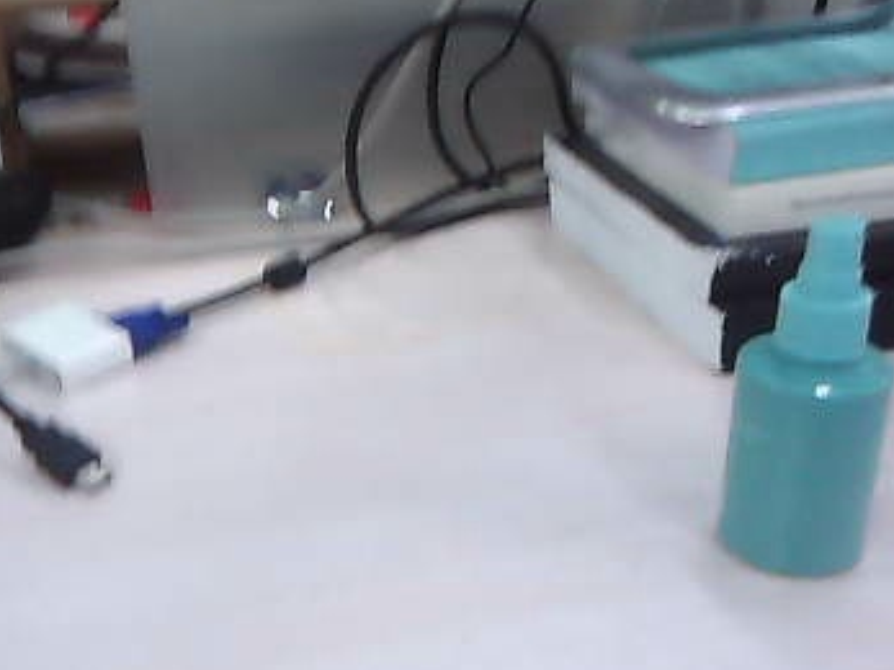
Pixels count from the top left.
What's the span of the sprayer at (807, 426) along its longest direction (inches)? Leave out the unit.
4.6

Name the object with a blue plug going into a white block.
A video cable with an adapter

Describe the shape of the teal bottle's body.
Cylindrical

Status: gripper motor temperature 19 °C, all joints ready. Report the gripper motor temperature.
The gripper motor temperature is 19 °C.

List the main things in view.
Teal bottle, black cables, white adapter, stacked boxes, table

